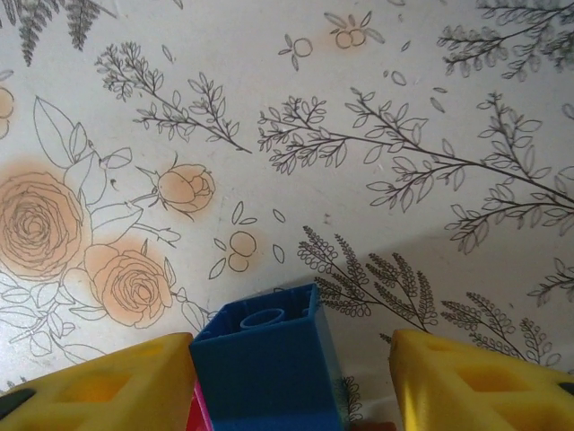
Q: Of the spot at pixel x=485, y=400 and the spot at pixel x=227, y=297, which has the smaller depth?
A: spot at pixel x=485, y=400
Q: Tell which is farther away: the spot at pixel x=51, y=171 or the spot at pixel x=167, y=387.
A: spot at pixel x=51, y=171
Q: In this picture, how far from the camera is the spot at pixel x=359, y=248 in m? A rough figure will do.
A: 0.11
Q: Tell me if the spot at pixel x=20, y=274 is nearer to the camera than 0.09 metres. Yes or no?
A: no
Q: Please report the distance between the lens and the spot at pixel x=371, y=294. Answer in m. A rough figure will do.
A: 0.11
